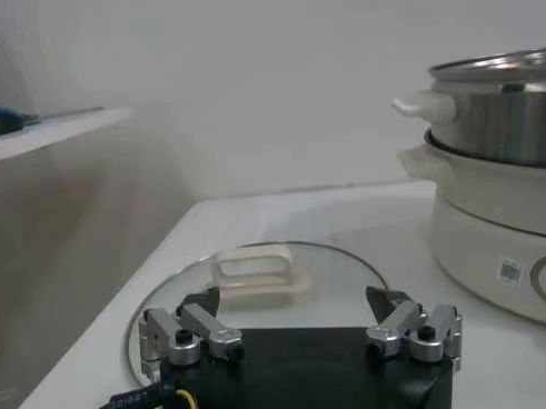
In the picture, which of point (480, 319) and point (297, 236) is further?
point (297, 236)

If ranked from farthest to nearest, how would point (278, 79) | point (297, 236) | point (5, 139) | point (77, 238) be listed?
point (77, 238) > point (278, 79) > point (297, 236) > point (5, 139)

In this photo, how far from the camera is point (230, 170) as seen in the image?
2.435 feet

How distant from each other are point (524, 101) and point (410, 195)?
1.271 ft

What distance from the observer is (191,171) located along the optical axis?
75.1 centimetres

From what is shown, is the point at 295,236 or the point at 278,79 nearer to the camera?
the point at 295,236

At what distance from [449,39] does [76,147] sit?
73.9cm

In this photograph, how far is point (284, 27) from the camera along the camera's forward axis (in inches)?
24.99

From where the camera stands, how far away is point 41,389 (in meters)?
0.331

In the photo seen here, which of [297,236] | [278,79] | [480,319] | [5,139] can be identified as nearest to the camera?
[480,319]

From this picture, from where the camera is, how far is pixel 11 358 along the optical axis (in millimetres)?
1001

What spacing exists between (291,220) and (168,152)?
1.007ft

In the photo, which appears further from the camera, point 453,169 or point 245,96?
point 245,96

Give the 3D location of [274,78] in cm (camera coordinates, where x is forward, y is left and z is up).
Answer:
(66.9, -0.2, 23.0)

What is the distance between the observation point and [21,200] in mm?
814

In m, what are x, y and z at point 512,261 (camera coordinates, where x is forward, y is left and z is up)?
(0.309, -0.205, -0.049)

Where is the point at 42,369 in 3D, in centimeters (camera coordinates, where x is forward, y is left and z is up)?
(100.9, 64.3, -46.1)

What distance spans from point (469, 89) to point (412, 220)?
278 millimetres

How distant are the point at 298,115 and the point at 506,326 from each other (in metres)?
0.486

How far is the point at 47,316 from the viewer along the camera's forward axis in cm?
93.0

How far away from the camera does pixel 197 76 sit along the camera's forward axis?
26.88 inches

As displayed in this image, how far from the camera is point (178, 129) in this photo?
0.724 m

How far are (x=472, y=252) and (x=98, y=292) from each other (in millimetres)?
833
